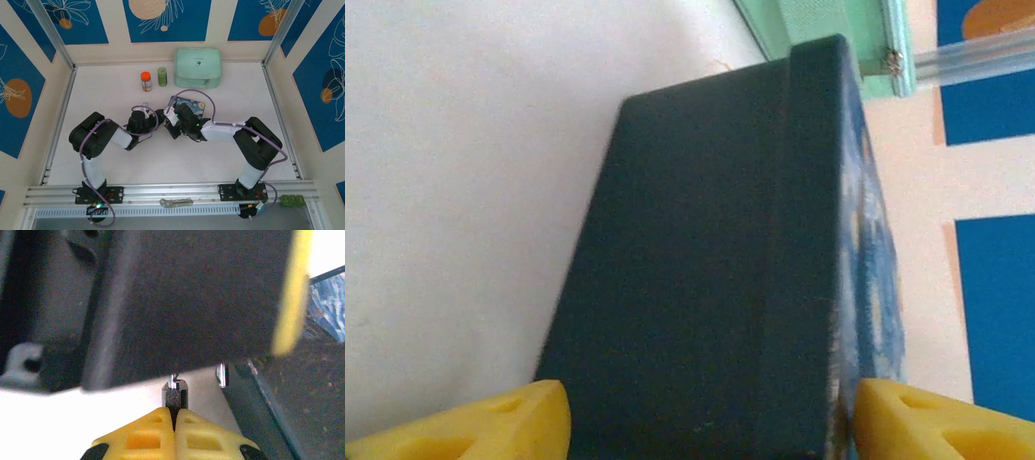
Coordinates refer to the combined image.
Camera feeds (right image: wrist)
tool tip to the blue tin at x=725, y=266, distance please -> The blue tin at x=725, y=266 is 0.031 m away.
